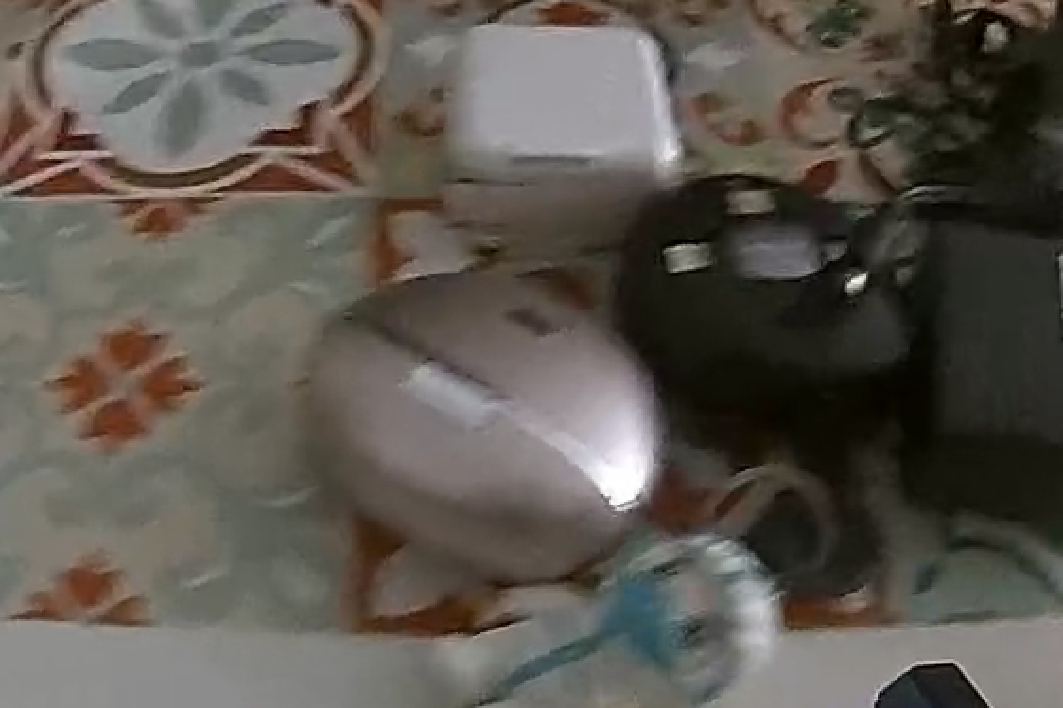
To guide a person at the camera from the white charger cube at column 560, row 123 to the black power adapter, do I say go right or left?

right

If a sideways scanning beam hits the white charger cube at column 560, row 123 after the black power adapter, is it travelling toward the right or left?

left

